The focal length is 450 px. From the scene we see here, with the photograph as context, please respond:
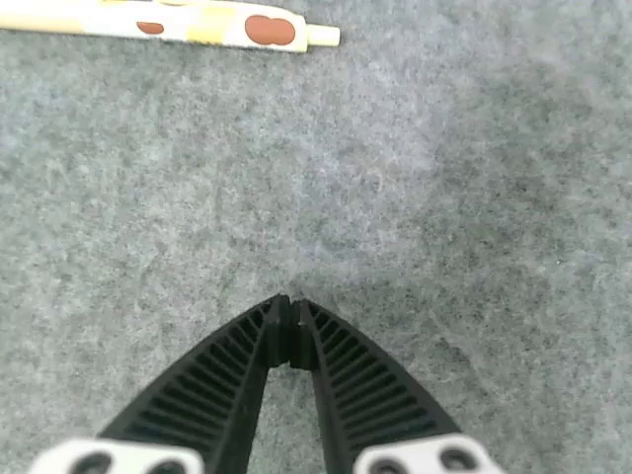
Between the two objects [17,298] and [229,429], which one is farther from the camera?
[17,298]

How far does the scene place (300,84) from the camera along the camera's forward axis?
0.145 m

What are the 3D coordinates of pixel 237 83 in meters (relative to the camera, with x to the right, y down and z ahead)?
(-0.023, -0.048, 0.144)

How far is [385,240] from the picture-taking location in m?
0.142

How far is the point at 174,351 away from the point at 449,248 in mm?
91

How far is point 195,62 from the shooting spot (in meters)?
0.145

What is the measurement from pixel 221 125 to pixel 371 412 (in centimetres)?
9.8

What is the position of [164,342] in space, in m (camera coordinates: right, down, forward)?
(-0.045, 0.034, 0.138)

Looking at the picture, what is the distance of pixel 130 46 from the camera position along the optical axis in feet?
0.474

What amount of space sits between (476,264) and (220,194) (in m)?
0.084

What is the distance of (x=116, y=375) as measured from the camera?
0.137 meters

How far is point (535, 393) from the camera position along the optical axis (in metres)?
0.139

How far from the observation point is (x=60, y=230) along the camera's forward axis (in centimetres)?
14.0

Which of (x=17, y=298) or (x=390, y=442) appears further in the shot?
(x=17, y=298)

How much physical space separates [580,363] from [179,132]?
0.145m

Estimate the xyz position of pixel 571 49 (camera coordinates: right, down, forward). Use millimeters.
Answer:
(86, -60, 147)

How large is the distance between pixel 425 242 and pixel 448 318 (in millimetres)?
25

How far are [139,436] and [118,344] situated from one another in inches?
2.64

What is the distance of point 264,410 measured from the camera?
0.449 ft

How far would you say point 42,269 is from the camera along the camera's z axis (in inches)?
5.46
